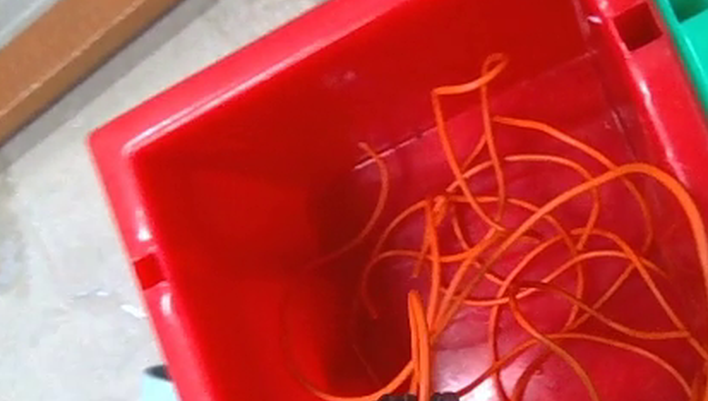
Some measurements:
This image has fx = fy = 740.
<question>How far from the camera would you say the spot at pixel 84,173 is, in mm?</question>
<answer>About 276mm from the camera.</answer>
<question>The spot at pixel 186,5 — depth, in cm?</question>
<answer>26.5cm or so.</answer>
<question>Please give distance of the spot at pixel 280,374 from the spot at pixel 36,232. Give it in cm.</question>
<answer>Around 14.2cm, point to point.</answer>
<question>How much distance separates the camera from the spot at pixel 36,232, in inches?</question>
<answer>11.1in, roughly.</answer>
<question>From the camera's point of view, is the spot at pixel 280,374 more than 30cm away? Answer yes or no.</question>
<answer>No.</answer>
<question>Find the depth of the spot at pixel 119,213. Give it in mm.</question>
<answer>170mm, roughly.</answer>
